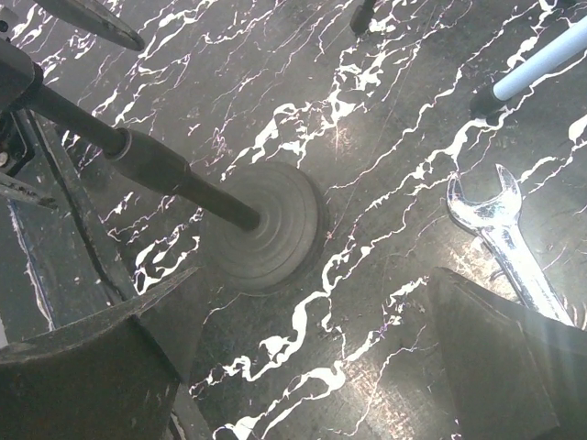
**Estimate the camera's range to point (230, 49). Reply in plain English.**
The z-distance from the camera to point (230, 49) is 405 millimeters.

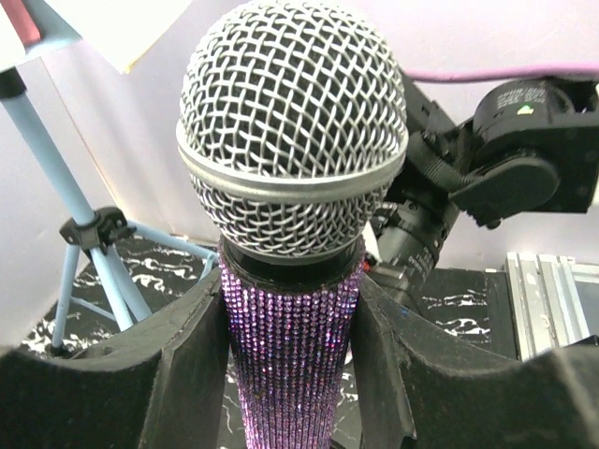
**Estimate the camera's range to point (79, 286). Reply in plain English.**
The z-distance from the camera to point (79, 286) is 718 millimeters.

